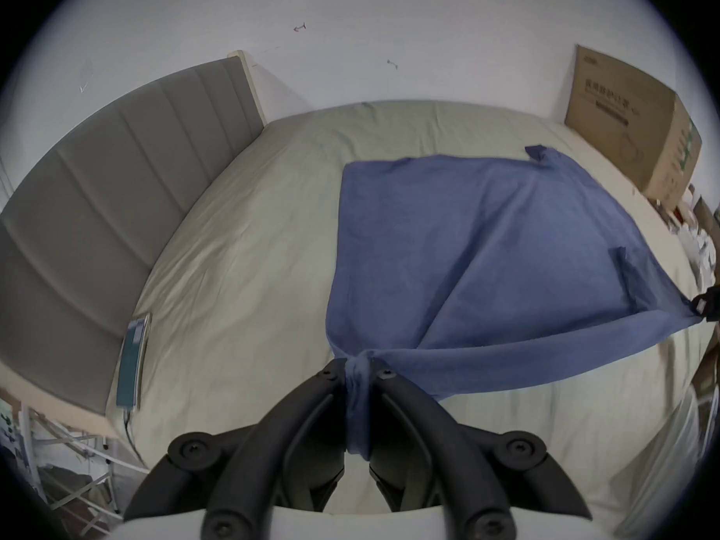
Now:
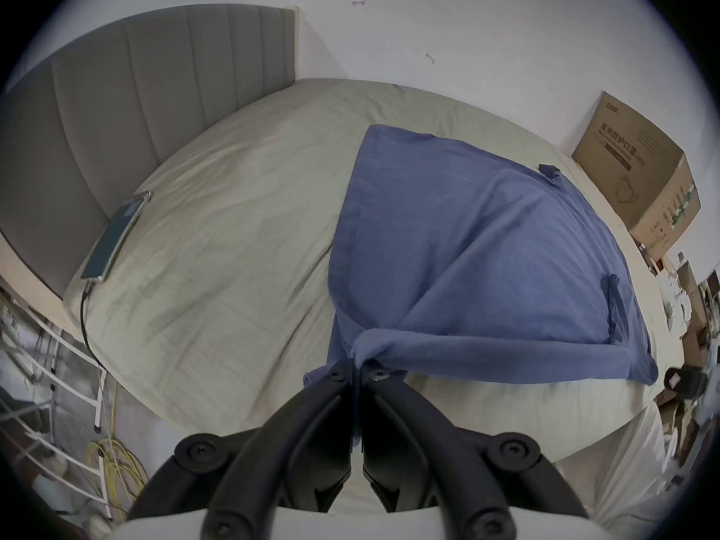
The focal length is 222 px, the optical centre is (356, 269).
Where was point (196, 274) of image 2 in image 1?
[213, 413]
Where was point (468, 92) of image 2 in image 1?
[440, 88]
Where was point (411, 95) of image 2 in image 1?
[383, 112]
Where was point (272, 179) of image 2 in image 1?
[253, 290]
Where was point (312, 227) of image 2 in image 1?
[301, 353]
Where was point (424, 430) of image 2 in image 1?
on the gripper
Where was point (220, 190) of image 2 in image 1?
[209, 311]
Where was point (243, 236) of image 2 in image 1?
[242, 372]
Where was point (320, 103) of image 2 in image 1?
[288, 157]
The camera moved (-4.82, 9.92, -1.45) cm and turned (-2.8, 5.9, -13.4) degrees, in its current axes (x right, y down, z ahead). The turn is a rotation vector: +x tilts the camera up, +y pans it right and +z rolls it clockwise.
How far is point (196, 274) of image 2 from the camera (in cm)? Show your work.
In image 1: (213, 413)
Lens distortion: too large to triangulate
Estimated depth ≈ 17.6 cm
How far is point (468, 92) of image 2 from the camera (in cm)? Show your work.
In image 1: (440, 88)
Lens distortion: too large to triangulate
Estimated depth ≈ 70.4 cm
